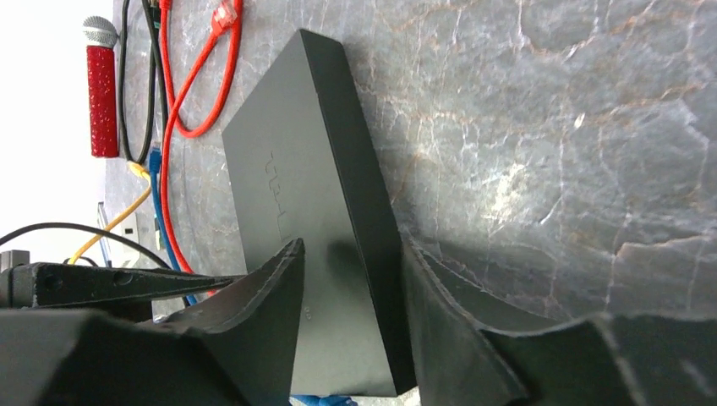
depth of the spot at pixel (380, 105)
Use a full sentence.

From where the picture was taken, the spot at pixel (380, 105) is about 16.4 cm away.

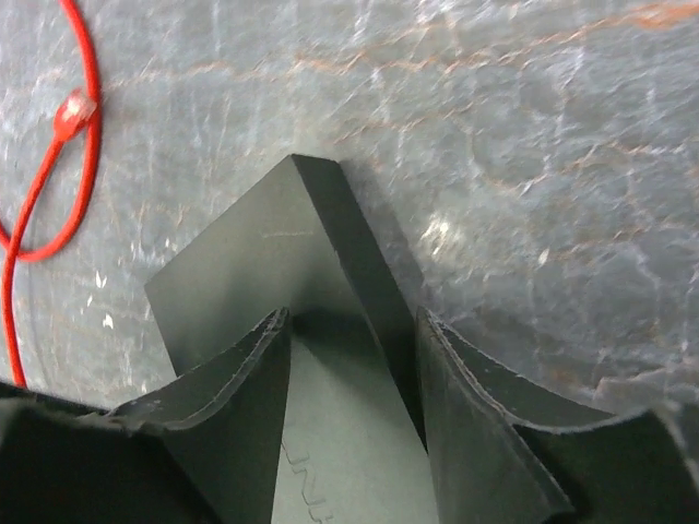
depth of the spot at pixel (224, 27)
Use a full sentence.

From where the picture was taken, the spot at pixel (224, 27) is about 19.8 cm away.

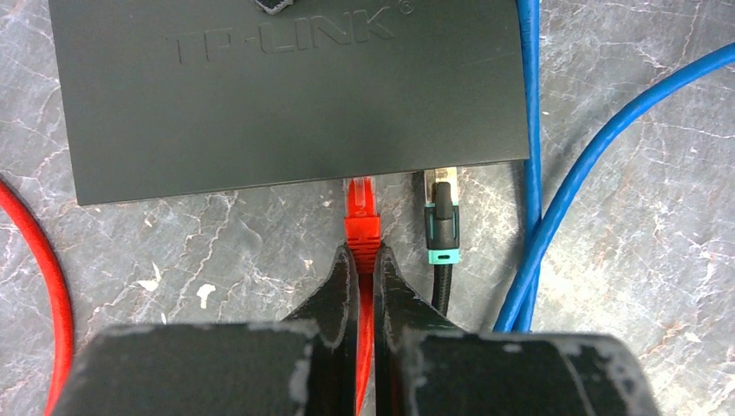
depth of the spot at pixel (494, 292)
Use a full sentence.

From where the picture was taken, the spot at pixel (494, 292) is about 15.1 cm away.

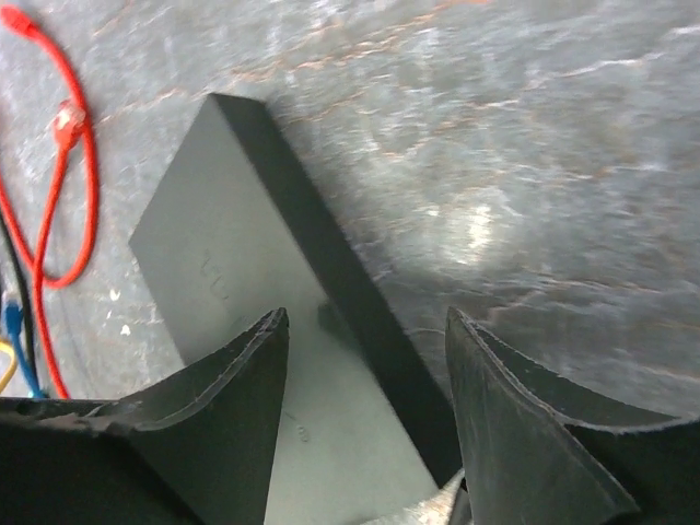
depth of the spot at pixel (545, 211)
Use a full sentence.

From where the picture was taken, the spot at pixel (545, 211) is about 12.9 cm away.

